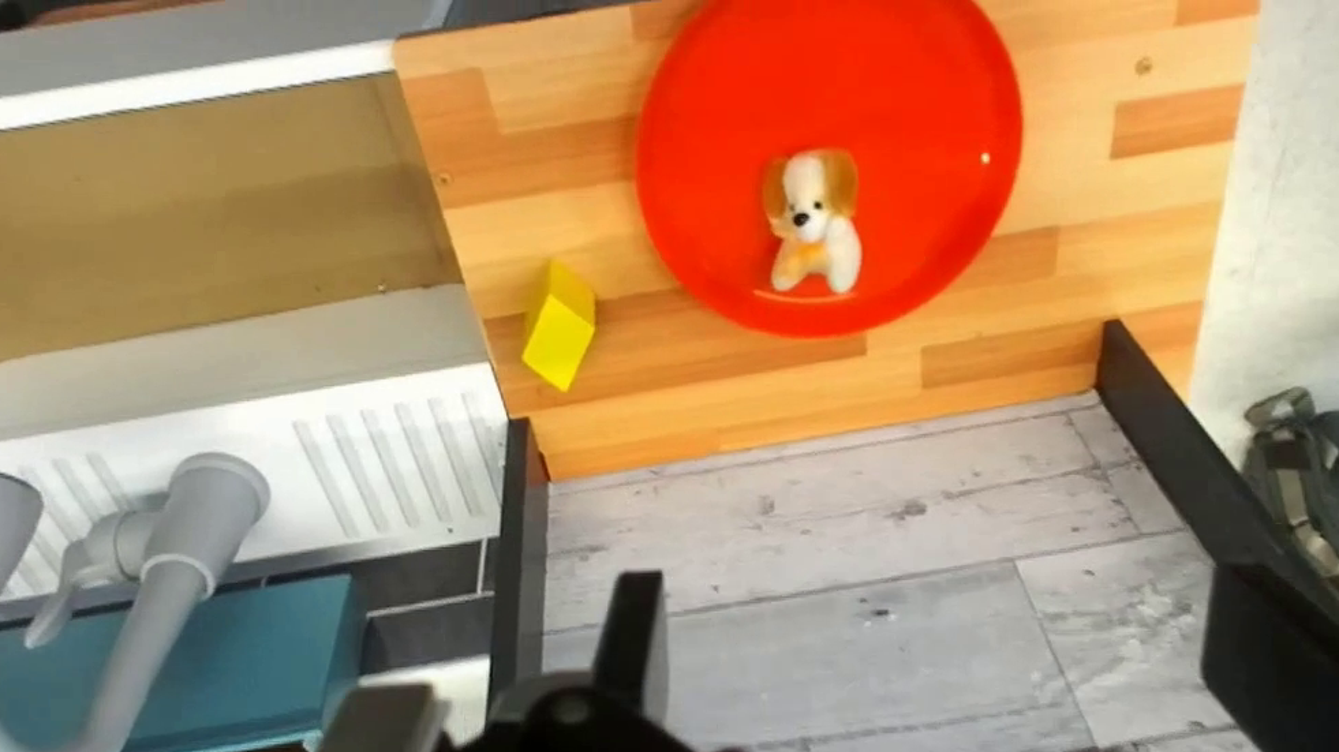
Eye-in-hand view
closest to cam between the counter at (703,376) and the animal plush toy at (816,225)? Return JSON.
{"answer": "animal plush toy"}
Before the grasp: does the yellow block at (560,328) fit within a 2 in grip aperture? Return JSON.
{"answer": true}
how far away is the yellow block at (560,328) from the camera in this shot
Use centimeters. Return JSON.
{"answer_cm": 48.6}
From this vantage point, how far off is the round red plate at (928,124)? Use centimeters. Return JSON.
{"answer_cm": 47.7}
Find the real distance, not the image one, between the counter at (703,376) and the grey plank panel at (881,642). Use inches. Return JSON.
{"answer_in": 7.2}
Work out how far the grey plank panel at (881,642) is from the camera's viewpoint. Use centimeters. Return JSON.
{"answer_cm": 46.2}
